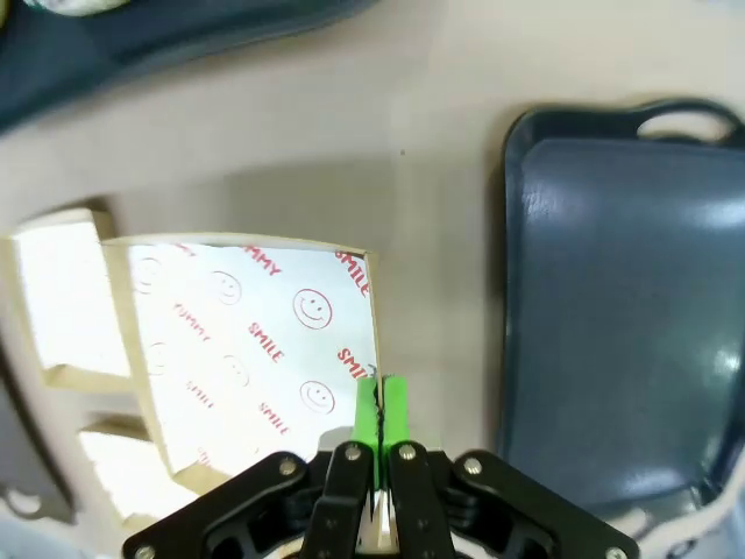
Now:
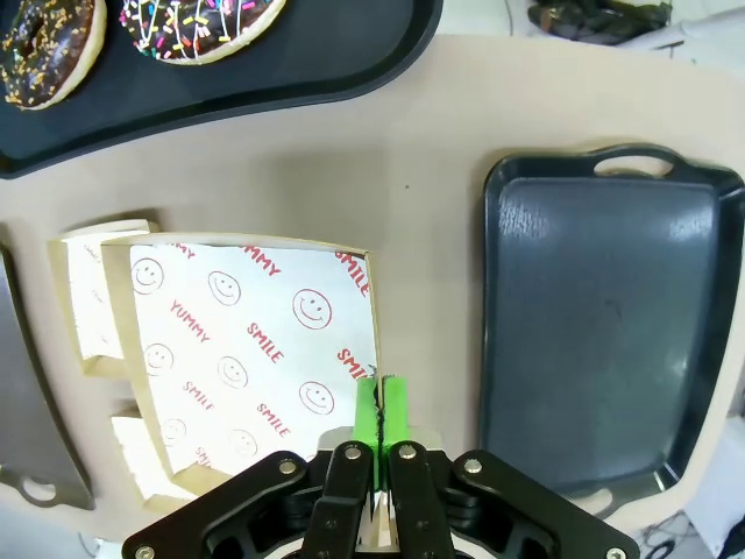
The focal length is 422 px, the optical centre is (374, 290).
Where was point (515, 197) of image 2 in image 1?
[542, 163]
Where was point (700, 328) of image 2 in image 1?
out of view
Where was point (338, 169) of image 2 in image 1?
[314, 133]
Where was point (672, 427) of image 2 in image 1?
[714, 437]
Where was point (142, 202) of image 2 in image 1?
[92, 187]
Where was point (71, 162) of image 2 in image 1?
[21, 148]
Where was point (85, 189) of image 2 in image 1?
[35, 176]
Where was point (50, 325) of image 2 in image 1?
[12, 330]
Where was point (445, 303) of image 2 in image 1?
[455, 299]
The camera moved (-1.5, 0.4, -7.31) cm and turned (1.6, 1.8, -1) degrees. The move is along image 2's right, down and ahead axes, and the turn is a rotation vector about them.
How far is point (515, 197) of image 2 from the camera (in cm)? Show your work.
In image 1: (542, 163)
Lens distortion: too large to triangulate
Depth by eye ~ 32.6 cm
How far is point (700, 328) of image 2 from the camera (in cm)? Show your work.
In image 1: out of view, so can't triangulate
Depth by eye ~ 35.9 cm
